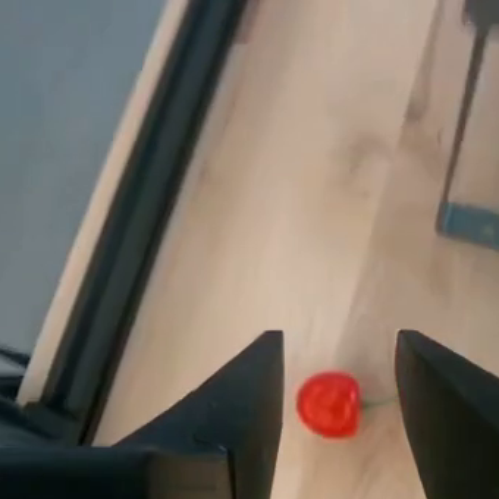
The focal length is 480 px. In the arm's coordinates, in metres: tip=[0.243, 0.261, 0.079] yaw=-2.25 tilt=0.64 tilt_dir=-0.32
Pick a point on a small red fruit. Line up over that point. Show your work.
Small red fruit: at (330, 404)
Where the gripper would land: (384, 367)
Gap right in the picture ≈ -0.019 m
Gap up in the picture ≈ -0.014 m
Picture right, in the arm's axes = (cos(yaw), sin(yaw)) = (cos(-2.25), sin(-2.25)) = (-0.628, -0.778)
Picture up, in the arm's axes = (-sin(yaw), cos(yaw)) = (0.778, -0.628)
Move = gap right · picture right + gap up · picture up = -0.019 · (-0.628, -0.778) + (-0.014) · (0.778, -0.628) = (0.001, 0.024) m
Goal = tip + move = (0.243, 0.261) + (0.001, 0.024) = (0.244, 0.285) m
Length of the move = √(0.001² + 0.024²) = 0.024 m
Lined up before moving (within 0.02 m)? 0.024 ≥ 0.02, so no
